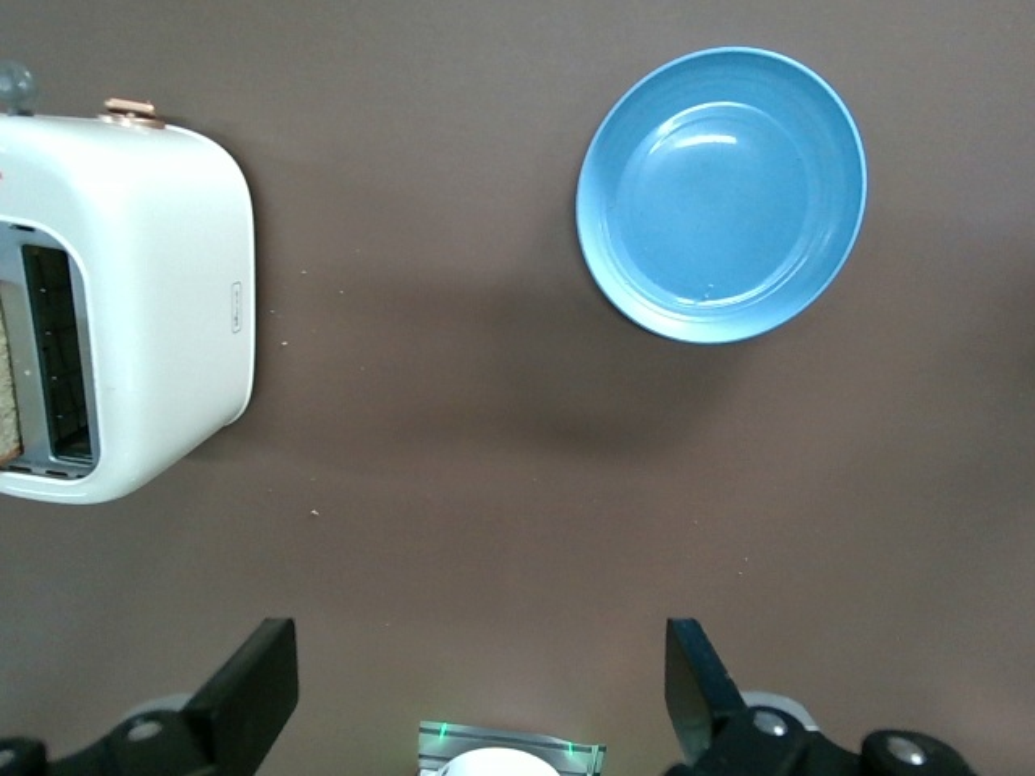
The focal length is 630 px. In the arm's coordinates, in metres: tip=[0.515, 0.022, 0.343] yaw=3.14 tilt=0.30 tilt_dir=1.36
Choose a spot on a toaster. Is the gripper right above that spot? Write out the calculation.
Toaster: pixel (126, 233)
Spot straight below the gripper: (535, 306)
Offset right in the image ≈ -0.212 m
Offset up in the image ≈ 0.081 m
Image right, in the arm's axes = (cos(yaw), sin(yaw)) = (cos(3.14), sin(3.14)) = (-1.000, 0.002)
Image up, in the arm's axes = (-sin(yaw), cos(yaw)) = (-0.002, -1.000)
Move = offset right · image right + offset up · image up = -0.212 · (-1.000, 0.002) + 0.081 · (-0.002, -1.000) = (0.212, -0.081) m
New position = tip + move = (0.515, 0.022) + (0.212, -0.081) = (0.727, -0.059) m
Distance to move = √(0.212² + (-0.081)²) = 0.227 m
Lined up (within 0.02 m)? 0.227 ≥ 0.02, so no
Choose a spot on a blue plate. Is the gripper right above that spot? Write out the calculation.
Blue plate: pixel (720, 202)
Spot straight below the gripper: (535, 306)
Offset right in the image ≈ 0.136 m
Offset up in the image ≈ 0.076 m
Image right, in the arm's axes = (cos(yaw), sin(yaw)) = (cos(3.14), sin(3.14)) = (-1.000, 0.002)
Image up, in the arm's axes = (-sin(yaw), cos(yaw)) = (-0.002, -1.000)
Move = offset right · image right + offset up · image up = 0.136 · (-1.000, 0.002) + 0.076 · (-0.002, -1.000) = (-0.136, -0.076) m
New position = tip + move = (0.515, 0.022) + (-0.136, -0.076) = (0.379, -0.054) m
Distance to move = √((-0.136)² + (-0.076)²) = 0.156 m
Lined up (within 0.02 m)? 0.156 ≥ 0.02, so no
